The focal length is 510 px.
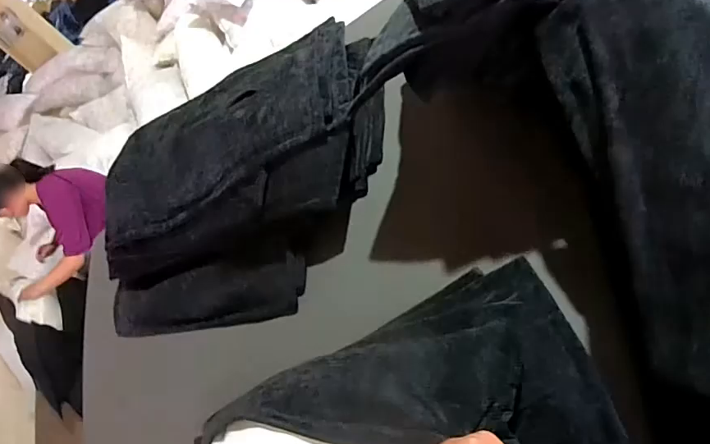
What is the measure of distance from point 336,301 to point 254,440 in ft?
1.09

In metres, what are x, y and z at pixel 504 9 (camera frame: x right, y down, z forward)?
(0.155, -0.224, 0.484)

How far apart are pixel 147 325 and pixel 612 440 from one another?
92.7 centimetres

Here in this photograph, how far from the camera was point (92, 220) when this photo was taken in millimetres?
1950

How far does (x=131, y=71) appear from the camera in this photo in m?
3.20

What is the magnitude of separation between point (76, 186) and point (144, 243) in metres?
1.17

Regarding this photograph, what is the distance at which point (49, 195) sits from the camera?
1.79 m

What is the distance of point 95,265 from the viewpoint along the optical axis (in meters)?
1.34

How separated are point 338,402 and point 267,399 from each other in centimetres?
9.0

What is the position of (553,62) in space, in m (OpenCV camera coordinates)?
(0.198, -0.160, 0.463)

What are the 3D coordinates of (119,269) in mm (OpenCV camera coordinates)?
(-544, 113, 1071)

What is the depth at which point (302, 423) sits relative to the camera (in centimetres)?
50.4

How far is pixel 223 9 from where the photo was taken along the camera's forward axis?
8.186 feet

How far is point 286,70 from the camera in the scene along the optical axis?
3.079 feet

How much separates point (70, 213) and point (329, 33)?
1449mm

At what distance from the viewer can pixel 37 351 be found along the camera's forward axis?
176.2cm

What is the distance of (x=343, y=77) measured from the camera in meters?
0.89
